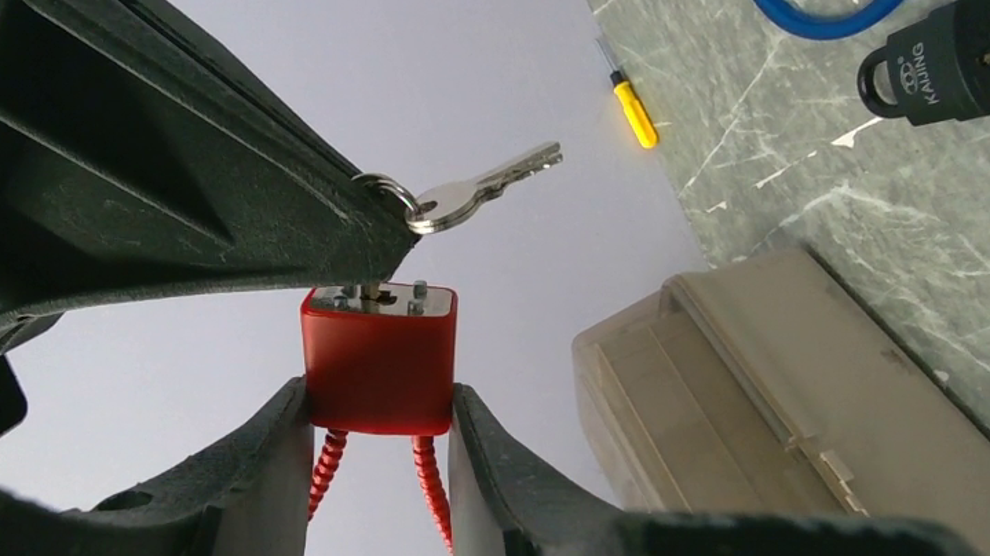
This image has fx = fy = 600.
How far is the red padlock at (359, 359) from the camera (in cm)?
13.1
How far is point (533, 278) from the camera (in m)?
0.711
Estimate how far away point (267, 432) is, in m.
0.103
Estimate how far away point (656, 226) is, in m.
0.702
